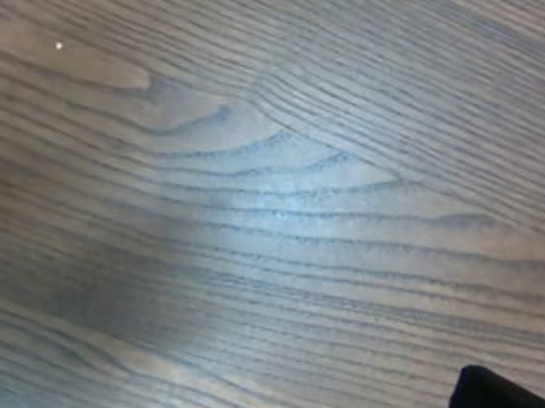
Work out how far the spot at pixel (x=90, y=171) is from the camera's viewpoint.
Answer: 23.7 cm
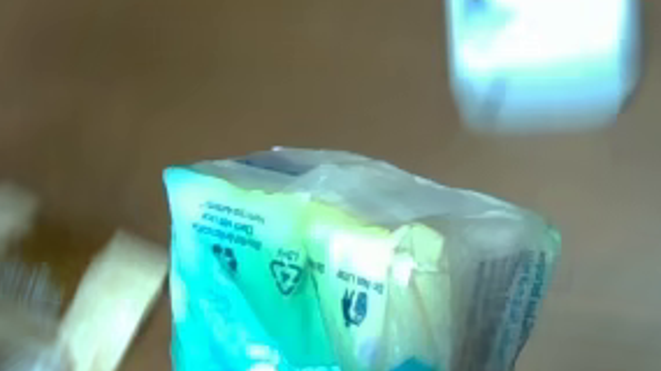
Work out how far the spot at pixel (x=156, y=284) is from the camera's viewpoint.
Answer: 47.2 cm
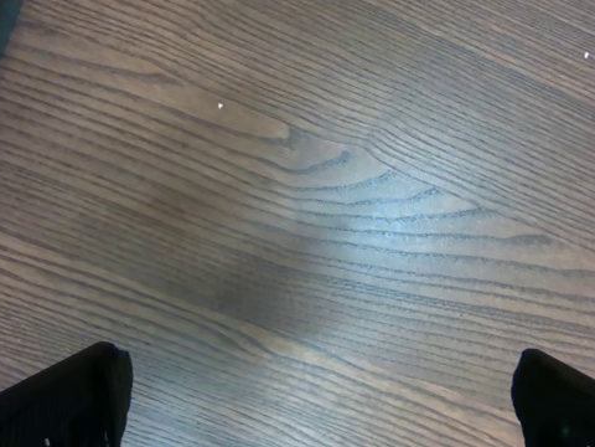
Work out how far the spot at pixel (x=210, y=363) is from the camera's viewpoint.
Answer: 25.3 cm
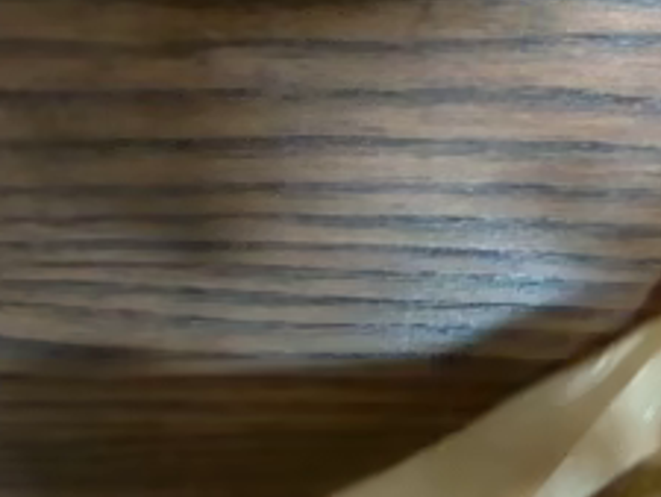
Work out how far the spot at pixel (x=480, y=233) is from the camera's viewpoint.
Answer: 11.4 cm
